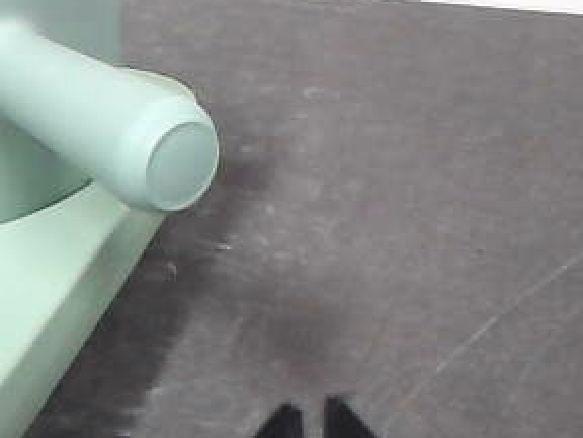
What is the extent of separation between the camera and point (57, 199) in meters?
0.32

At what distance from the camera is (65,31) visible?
11.60 inches

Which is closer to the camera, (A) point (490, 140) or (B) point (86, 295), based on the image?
(B) point (86, 295)

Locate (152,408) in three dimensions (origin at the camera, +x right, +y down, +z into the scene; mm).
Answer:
(-47, 64, 312)

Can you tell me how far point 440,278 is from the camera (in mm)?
383

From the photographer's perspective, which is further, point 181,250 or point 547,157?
point 547,157

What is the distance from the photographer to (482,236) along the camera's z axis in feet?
1.35

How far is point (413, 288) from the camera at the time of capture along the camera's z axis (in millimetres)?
377

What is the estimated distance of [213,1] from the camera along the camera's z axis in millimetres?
695

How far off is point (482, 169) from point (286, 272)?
5.51 inches

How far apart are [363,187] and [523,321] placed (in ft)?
0.40

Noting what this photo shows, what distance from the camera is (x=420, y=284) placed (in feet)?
1.24

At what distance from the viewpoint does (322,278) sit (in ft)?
1.25

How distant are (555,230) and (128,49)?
12.33 inches

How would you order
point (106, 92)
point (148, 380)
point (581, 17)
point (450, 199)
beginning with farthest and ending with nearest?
point (581, 17) > point (450, 199) > point (148, 380) > point (106, 92)

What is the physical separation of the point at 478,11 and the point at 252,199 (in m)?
0.33

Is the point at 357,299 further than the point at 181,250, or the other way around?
the point at 181,250

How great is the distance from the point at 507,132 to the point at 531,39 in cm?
16.0

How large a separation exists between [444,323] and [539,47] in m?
0.33

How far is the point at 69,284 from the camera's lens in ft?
0.91

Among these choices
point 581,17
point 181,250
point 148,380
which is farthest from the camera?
point 581,17

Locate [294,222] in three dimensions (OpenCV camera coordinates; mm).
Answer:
(1, 1, 419)

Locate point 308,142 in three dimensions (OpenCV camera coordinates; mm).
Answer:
(9, -41, 491)
